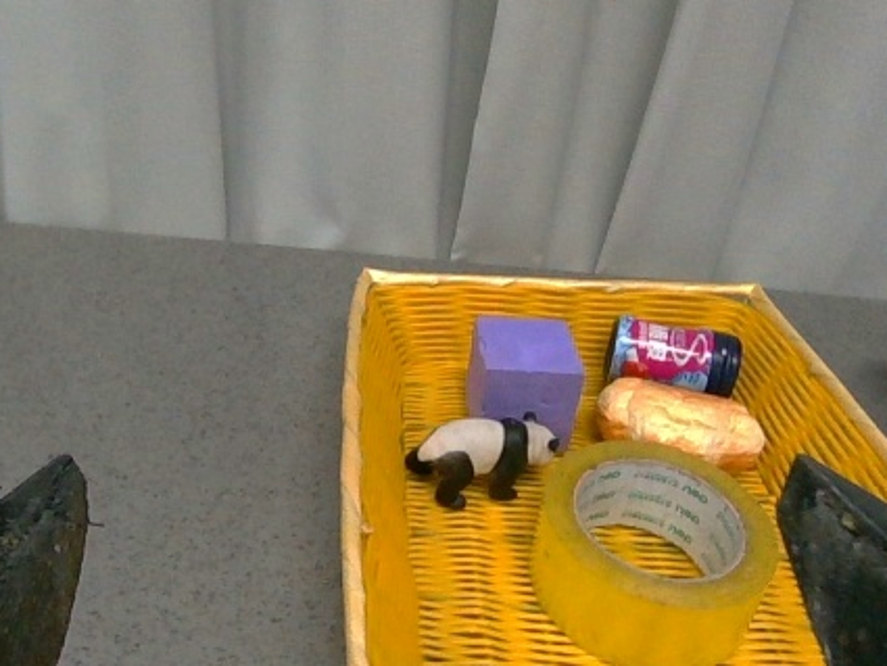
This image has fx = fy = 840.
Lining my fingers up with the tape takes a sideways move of 12.7 cm right.
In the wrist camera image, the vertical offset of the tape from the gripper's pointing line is 23.1 cm down.
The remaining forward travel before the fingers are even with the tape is 17.7 cm.
